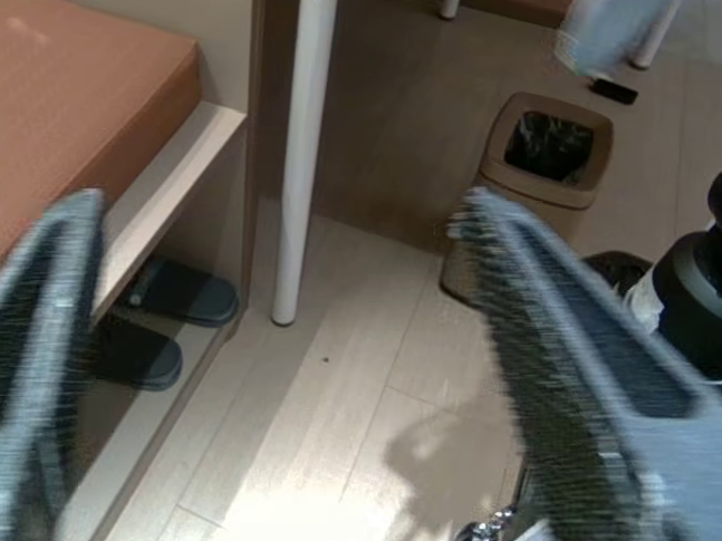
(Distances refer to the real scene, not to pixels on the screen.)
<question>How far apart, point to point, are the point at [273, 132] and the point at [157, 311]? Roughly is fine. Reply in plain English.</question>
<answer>The real-world distance between the point at [273, 132] and the point at [157, 311] is approximately 12 inches.</answer>
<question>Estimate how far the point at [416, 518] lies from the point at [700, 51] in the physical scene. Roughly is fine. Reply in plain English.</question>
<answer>The distance from the point at [700, 51] to the point at [416, 518] is 55 inches.</answer>
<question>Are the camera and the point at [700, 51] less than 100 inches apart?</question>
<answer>Yes.</answer>
